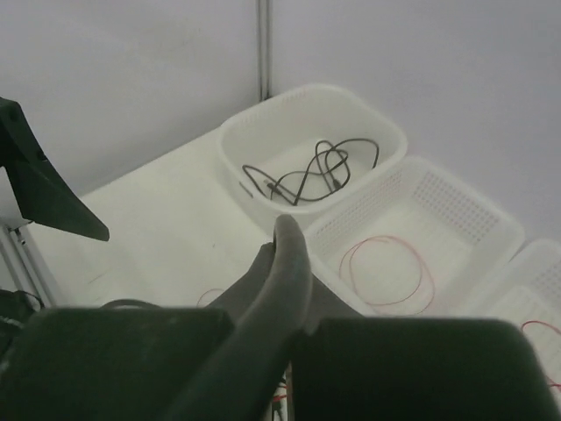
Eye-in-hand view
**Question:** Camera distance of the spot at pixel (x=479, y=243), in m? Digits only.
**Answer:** 0.677

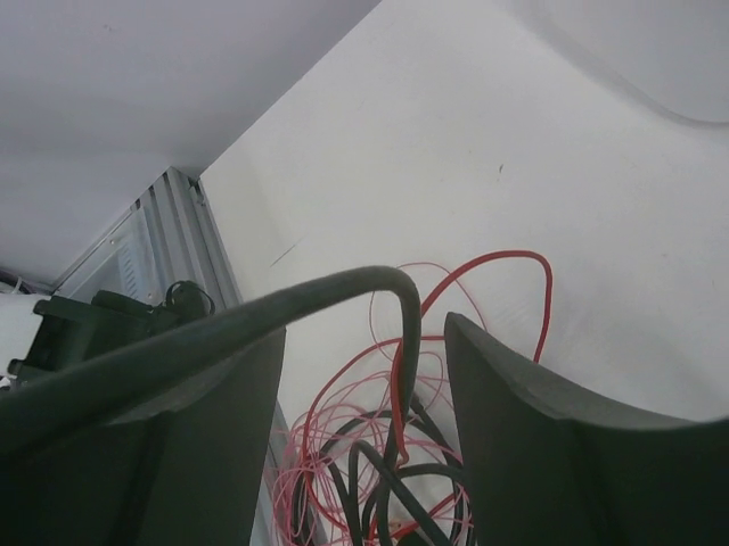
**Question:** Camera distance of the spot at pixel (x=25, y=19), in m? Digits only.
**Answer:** 0.442

